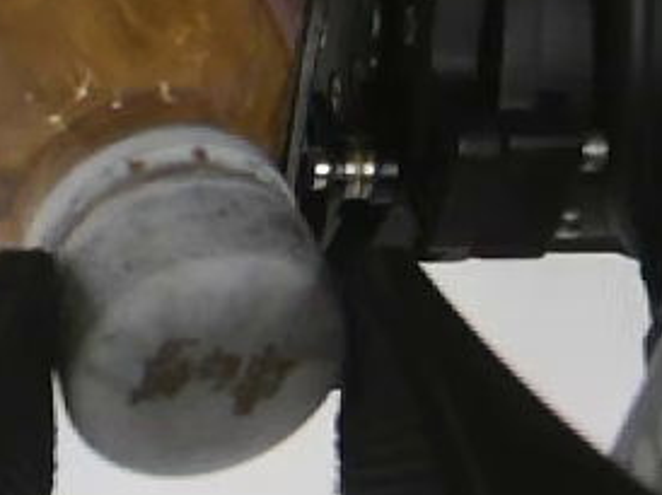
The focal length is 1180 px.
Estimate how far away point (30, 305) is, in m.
0.105
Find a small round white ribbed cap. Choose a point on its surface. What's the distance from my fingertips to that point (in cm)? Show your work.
Where the fingertips would meet: pixel (204, 349), depth ≈ 12.1 cm
Small round white ribbed cap: pixel (189, 322), depth ≈ 10.7 cm
Forward = object depth − fingertip depth = 10.7 − 12.1 = -1.4 cm
Right of the fingertips ≈ -0.1 cm
Down from the fingertips ≈ -0.5 cm
Distance = √(forward² + right² + down²) = √((-1.4)² + (-0.1)² + (-0.5)²) = 1.5 cm
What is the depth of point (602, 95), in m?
0.149
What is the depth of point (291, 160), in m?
0.164
